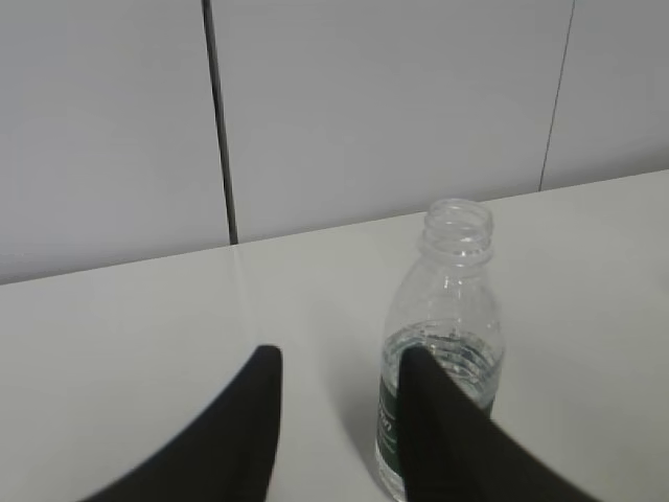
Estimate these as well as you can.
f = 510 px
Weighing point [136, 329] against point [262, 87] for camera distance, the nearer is point [136, 329].
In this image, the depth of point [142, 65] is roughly 444 mm.
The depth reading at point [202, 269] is 507 mm.
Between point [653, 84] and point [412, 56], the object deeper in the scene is point [653, 84].
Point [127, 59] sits 438 mm from the camera.
